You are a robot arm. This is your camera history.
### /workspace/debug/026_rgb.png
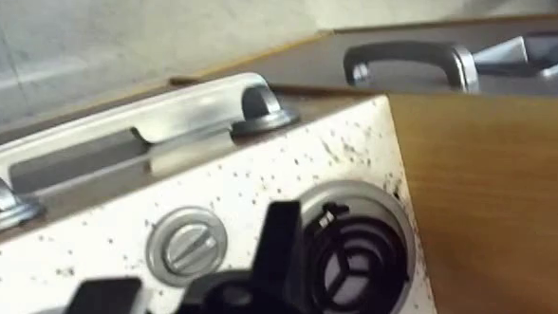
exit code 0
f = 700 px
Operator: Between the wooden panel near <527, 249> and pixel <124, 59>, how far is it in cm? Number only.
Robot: 69.0
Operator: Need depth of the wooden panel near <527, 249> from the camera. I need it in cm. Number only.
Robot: 45.2
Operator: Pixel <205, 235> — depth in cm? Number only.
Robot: 46.6
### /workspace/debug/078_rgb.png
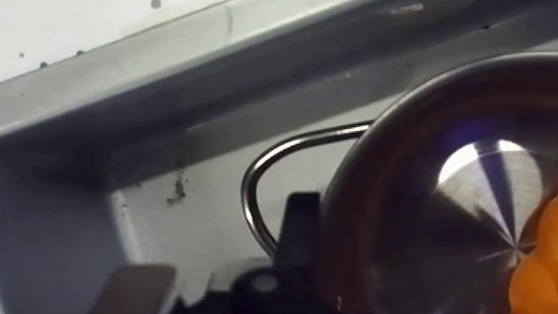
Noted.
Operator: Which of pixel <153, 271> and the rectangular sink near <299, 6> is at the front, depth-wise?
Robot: pixel <153, 271>
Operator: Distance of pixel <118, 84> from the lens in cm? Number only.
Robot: 21.4
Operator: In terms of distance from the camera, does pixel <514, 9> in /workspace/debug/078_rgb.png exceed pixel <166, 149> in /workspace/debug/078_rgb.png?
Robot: No
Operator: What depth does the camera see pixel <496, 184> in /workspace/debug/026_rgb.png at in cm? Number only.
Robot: 45.5
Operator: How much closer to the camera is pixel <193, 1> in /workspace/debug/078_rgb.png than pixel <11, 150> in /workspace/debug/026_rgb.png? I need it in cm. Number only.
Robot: 33.9
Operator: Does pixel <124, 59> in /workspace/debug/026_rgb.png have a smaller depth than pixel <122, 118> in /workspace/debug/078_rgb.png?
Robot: No
